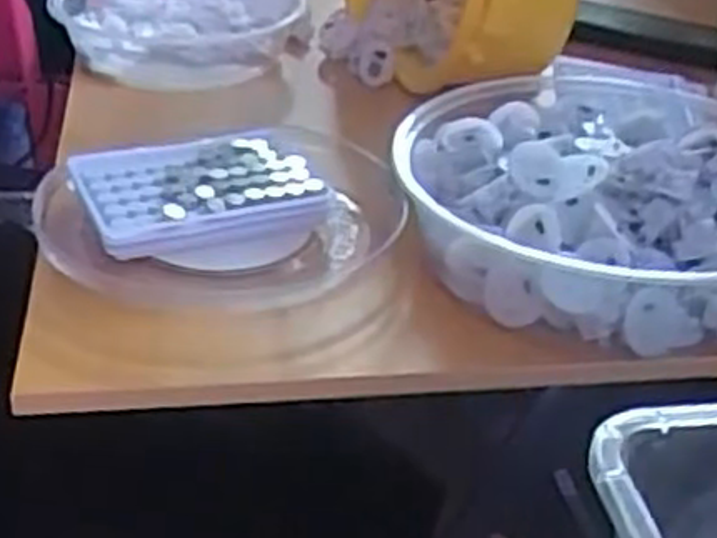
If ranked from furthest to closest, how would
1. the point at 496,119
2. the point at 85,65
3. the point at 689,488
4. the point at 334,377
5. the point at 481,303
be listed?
the point at 85,65, the point at 496,119, the point at 481,303, the point at 334,377, the point at 689,488

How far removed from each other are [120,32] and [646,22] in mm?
494

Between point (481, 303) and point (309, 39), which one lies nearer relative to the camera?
point (481, 303)

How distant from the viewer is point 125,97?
33.41 inches

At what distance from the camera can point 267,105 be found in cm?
84.0

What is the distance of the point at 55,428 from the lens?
66.2 centimetres

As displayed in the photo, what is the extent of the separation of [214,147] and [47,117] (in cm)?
86.8

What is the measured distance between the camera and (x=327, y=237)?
0.627 m

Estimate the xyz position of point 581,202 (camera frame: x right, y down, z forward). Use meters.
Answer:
(0.119, -0.036, 0.593)

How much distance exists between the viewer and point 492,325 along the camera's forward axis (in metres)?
0.566

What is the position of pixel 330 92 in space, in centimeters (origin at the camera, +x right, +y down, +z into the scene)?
(-2.1, -13.7, 86.3)

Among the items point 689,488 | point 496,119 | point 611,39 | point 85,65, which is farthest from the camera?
point 611,39

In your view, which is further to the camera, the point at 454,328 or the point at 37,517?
the point at 37,517

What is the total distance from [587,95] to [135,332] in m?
0.348

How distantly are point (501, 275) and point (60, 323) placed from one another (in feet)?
0.728

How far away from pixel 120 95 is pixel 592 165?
39.3cm

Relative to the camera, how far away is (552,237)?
1.783ft

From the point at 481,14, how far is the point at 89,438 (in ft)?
1.296

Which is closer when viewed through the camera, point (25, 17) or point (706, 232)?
point (706, 232)

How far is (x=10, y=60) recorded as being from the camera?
4.844 ft

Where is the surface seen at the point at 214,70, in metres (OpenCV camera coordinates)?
(-0.114, -0.156, 0.880)

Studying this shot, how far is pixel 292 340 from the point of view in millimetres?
544

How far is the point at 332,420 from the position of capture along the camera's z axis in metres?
0.713
